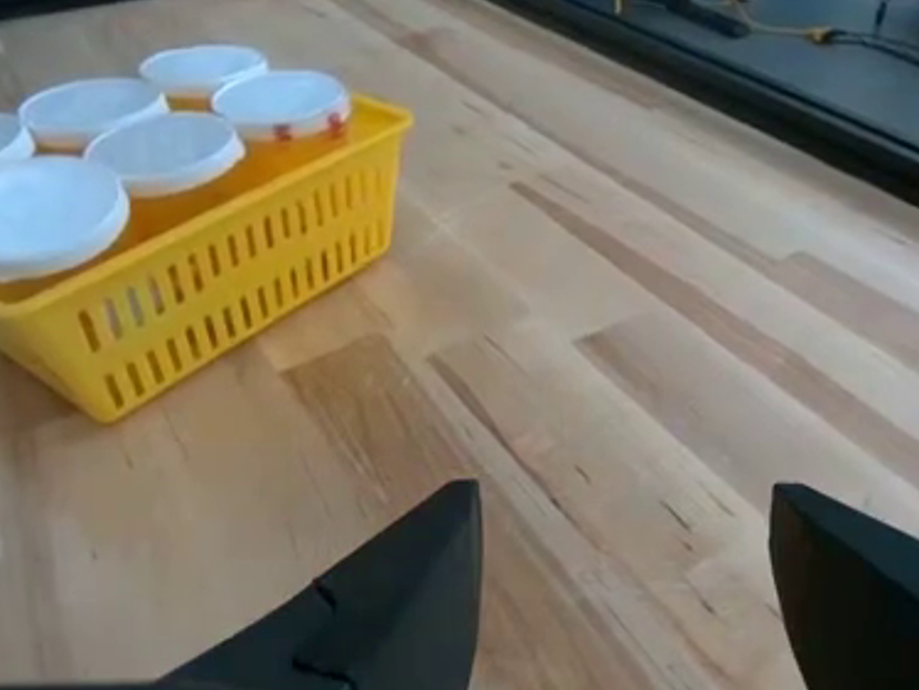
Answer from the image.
> From the camera's perspective, should a hand pushing the round white cap at <173, 151> sideways toward the gripper start on its right or left side?
1. right
2. left
2
> Which side of the image centre is crowded by the round white cap at <173, 151>, left or right?
1. right
2. left
2
